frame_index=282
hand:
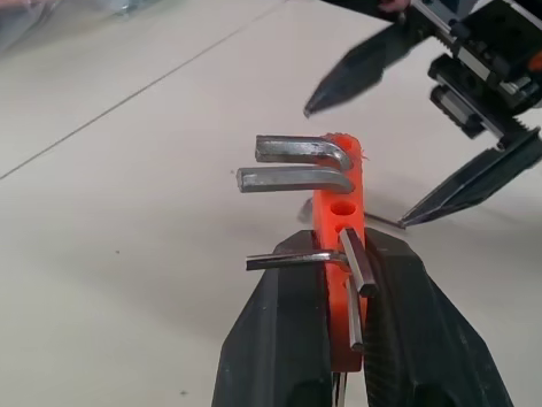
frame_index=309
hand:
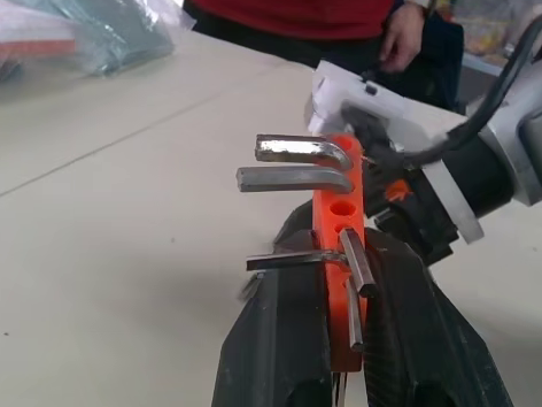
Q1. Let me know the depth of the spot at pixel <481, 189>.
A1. About 212 millimeters.

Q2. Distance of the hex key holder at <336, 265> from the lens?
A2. About 77 millimeters.

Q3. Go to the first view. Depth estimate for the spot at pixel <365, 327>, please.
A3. About 74 millimeters.

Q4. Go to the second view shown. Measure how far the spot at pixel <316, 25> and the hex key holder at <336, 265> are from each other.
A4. About 795 millimeters.

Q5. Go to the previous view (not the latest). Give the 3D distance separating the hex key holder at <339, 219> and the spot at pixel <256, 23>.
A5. About 515 millimeters.

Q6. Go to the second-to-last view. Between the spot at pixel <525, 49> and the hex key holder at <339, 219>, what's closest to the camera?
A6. The hex key holder at <339, 219>.

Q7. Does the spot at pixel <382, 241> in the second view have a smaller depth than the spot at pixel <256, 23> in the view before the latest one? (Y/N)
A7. Y.

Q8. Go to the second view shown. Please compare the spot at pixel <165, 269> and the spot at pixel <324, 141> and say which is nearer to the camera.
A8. The spot at pixel <324, 141>.

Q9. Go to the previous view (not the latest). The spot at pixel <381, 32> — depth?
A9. About 232 millimeters.

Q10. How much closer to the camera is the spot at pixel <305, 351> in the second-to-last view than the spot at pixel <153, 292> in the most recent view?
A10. 179 millimeters.

